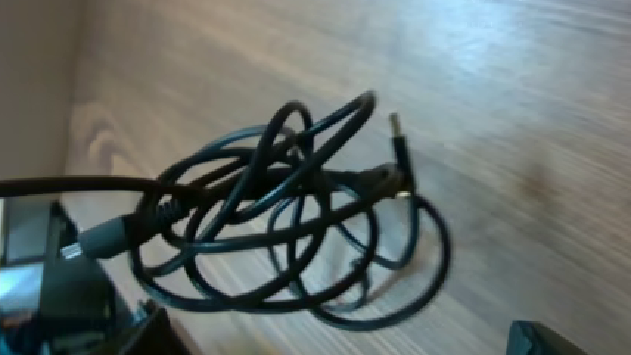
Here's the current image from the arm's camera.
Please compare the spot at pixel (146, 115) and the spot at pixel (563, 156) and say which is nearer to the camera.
spot at pixel (563, 156)

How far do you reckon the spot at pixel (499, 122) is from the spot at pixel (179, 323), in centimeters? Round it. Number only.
47

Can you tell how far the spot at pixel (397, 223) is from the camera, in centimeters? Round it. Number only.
34

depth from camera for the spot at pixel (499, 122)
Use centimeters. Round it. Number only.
28

